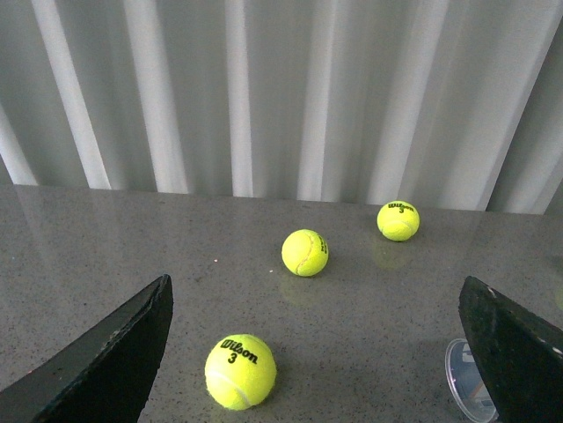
Q: To get the yellow ball at (398, 218) out of the picture by the longest sideways route, do I slide it left or right?
A: left
Q: If the yellow ball at (398, 218) is struck on the side facing away from the tennis ball at (241, 372), which way does it get knocked from the camera's view, left or right?
A: left
